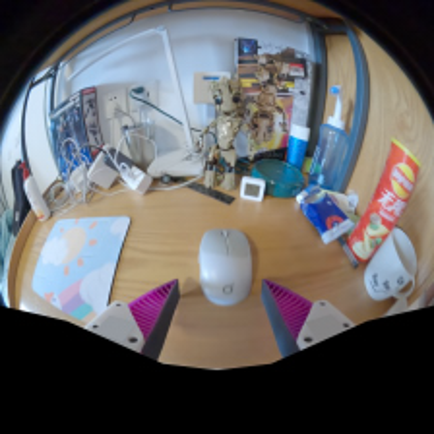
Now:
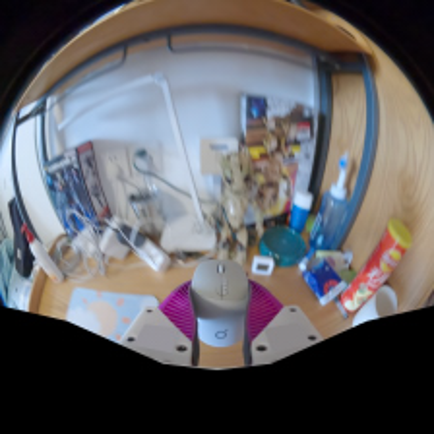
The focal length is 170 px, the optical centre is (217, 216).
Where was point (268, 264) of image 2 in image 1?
[258, 185]
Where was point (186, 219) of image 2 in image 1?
[178, 152]
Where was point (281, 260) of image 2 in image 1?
[275, 185]
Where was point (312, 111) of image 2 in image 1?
[305, 55]
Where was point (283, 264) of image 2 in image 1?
[278, 192]
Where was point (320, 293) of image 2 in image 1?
[322, 228]
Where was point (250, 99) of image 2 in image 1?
[241, 40]
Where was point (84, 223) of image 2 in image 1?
[78, 161]
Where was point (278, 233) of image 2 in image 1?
[272, 164]
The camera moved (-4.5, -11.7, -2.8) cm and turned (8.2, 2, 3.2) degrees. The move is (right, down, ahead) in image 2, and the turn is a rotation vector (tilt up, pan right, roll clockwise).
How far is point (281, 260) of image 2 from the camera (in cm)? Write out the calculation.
In image 1: (275, 185)
Lens distortion: too large to triangulate
Depth by eye ≈ 35.4 cm
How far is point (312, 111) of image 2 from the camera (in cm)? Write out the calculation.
In image 1: (305, 55)
Lens distortion: too large to triangulate
Depth by eye ≈ 29.9 cm
